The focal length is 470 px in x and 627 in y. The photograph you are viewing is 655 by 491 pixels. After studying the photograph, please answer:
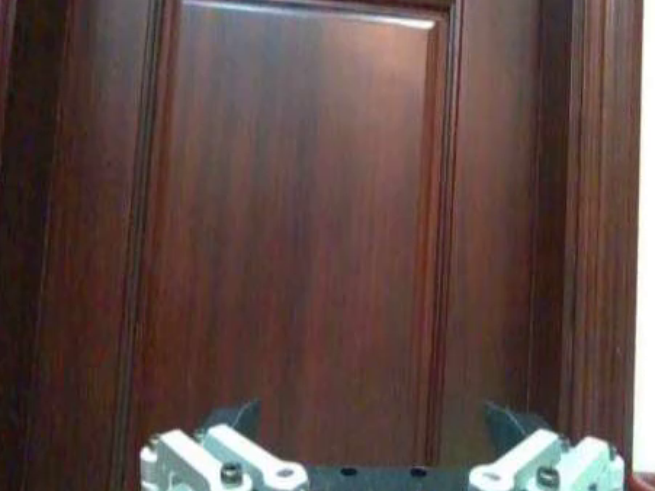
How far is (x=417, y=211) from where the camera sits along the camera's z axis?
668 millimetres

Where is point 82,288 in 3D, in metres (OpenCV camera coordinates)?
(-0.340, 0.045, 0.672)

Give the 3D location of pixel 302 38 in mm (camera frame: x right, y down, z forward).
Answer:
(-34, -225, 691)

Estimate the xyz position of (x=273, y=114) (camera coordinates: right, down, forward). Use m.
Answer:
(-0.075, -0.141, 0.685)

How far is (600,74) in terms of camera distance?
0.55m

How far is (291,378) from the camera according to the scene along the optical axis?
66.0 centimetres

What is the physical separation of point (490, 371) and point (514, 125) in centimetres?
26.6

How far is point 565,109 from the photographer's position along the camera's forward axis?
582 millimetres

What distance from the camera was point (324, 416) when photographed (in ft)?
2.15

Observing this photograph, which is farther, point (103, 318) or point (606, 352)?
point (103, 318)

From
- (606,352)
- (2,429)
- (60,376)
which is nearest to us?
(606,352)

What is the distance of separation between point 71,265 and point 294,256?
0.31 m

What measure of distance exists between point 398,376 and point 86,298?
0.44m

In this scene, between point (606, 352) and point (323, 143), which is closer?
point (606, 352)

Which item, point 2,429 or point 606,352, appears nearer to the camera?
point 606,352

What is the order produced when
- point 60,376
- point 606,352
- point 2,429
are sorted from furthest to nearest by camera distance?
point 60,376 > point 2,429 > point 606,352

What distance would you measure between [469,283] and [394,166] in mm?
165

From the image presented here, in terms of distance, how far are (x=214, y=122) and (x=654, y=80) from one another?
580 millimetres

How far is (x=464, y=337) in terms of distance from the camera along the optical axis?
65.4 cm

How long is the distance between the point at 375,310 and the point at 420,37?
304 mm

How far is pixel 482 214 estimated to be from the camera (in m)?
0.66

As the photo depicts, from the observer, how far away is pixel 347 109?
681 millimetres

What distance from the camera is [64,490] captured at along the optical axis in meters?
0.65
